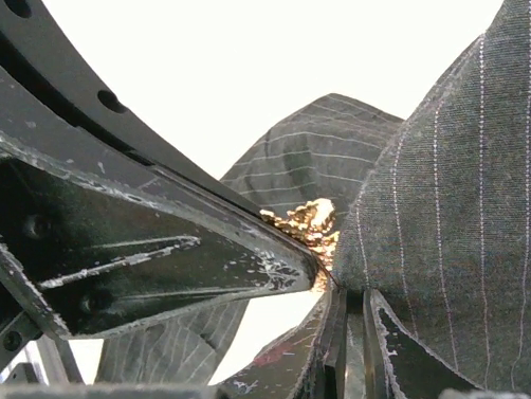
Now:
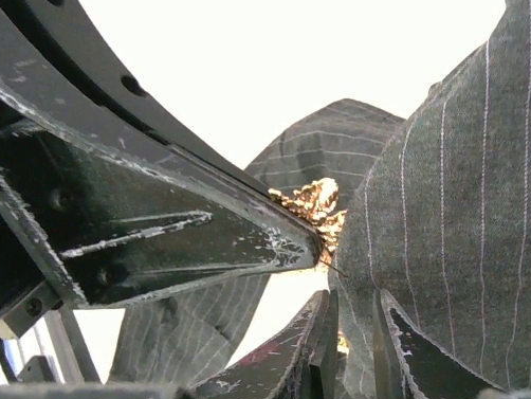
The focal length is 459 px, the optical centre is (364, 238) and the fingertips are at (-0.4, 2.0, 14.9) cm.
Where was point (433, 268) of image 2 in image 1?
[431, 284]
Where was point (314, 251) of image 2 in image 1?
[310, 274]
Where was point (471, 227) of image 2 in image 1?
[470, 242]
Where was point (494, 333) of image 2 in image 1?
[499, 353]
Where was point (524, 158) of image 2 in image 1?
[524, 169]
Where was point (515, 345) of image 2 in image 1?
[521, 361]
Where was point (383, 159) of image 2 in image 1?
[375, 173]
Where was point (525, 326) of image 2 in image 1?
out of view
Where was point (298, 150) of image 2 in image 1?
[284, 151]
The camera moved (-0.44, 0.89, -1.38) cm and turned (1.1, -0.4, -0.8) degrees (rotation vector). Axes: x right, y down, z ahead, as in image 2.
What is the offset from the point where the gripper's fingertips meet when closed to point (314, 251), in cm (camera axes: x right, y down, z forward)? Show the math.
In image 1: (310, 274)
Lens distortion: small
With the camera's turn undone = (310, 274) rotated by (-1.1, 0.4, 0.8) degrees = (313, 282)
Shift in y = 282 − 251 = 31 px
Pixels from centre = 282 − 238 = 44 px
Depth = (focal length × move down − pixels from centre × move ahead) ÷ shift = (459 × 0.89 − 44 × (-1.38)) ÷ 31 = (408.51 − (-60.72)) ÷ 31 = 469.23 ÷ 31 = 15.1 cm
Right of the camera = (x − centre x) × depth ÷ focal length = (314 − 364) × 15.1 ÷ 459 = -1.6 cm
Down from the camera = (y − centre y) × depth ÷ focal length = (251 − 238) × 15.1 ÷ 459 = 0.4 cm
From the fingertips = (right, down, depth) − fingertips = (-1.6, 0.4, 15.1) − (-0.4, 2.0, 14.9) = (-1.2, -1.6, 0.2) cm
Between the fingers? maybe
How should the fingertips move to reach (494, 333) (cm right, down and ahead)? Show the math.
In image 1: (499, 353)
Lens distortion: small
With the camera's turn undone = (499, 353) rotated by (-1.1, 0.4, 0.8) degrees = (501, 365)
Shift in y = 365 − 333 = 32 px
Pixels from centre = 365 − 238 = 127 px
Depth = (focal length × move down − pixels from centre × move ahead) ÷ shift = (459 × 0.89 − 127 × (-1.38)) ÷ 32 = (408.51 − (-175.26)) ÷ 32 = 583.77 ÷ 32 = 18.2 cm
Right of the camera = (x − centre x) × depth ÷ focal length = (494 − 364) × 18.2 ÷ 459 = 5.2 cm
Down from the camera = (y − centre y) × depth ÷ focal length = (333 − 238) × 18.2 ÷ 459 = 3.8 cm
From the fingertips = (right, down, depth) − fingertips = (5.2, 3.8, 18.2) − (-0.4, 2.0, 14.9) = (5.6, 1.8, 3.3) cm
Between the fingers? no
